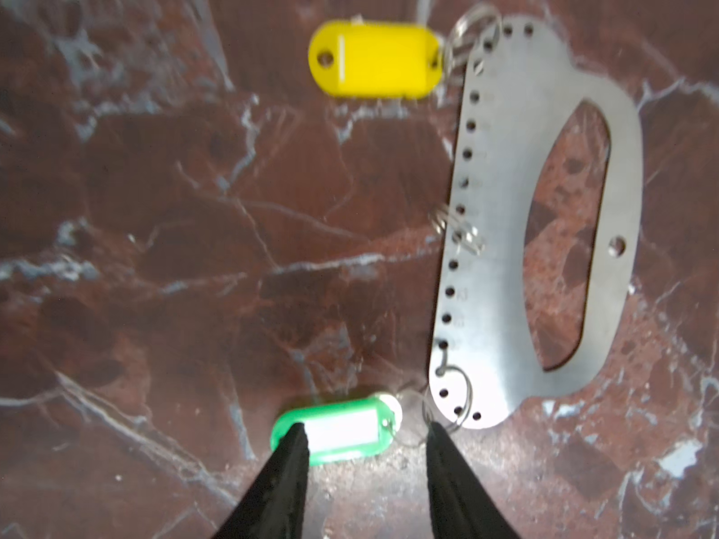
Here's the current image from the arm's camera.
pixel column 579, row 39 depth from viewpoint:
11.8 centimeters.
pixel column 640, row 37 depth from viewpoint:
11.9 centimeters.
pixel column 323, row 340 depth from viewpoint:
11.9 centimeters.
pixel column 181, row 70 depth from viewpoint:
10.8 centimeters.
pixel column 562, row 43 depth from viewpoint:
11.7 centimeters.
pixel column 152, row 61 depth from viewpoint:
10.7 centimeters.
